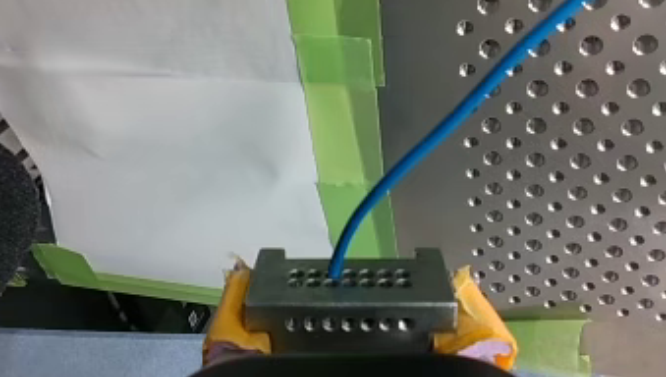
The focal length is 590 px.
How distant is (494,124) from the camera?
28.6cm

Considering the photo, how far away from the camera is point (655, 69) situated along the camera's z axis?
0.792 ft

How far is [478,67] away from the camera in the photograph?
26.5cm

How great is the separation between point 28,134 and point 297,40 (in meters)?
0.266

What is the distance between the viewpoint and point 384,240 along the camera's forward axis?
36.3 cm

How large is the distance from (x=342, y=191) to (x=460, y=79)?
103 millimetres

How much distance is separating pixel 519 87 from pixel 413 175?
0.077m

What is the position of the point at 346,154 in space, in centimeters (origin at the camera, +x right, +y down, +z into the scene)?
(0.8, -1.9, 32.4)

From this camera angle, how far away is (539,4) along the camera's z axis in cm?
24.0

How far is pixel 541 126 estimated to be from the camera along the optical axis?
0.277m

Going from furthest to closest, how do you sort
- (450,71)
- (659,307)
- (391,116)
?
(659,307)
(391,116)
(450,71)

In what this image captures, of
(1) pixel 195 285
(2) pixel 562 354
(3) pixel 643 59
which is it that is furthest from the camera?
(1) pixel 195 285

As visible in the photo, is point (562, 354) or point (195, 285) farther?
point (195, 285)

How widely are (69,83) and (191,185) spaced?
10.0cm

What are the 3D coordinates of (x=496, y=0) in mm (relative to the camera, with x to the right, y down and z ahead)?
(66, -76, 244)

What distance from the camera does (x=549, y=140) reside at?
278 mm

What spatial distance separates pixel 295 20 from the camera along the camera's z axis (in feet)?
0.913

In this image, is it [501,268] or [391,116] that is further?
[501,268]

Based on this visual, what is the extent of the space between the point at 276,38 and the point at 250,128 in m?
0.064

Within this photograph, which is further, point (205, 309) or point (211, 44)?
point (205, 309)

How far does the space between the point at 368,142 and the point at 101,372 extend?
0.341 m

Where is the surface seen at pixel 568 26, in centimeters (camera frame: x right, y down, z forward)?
(9.6, -6.6, 24.3)

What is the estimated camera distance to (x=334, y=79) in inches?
11.54
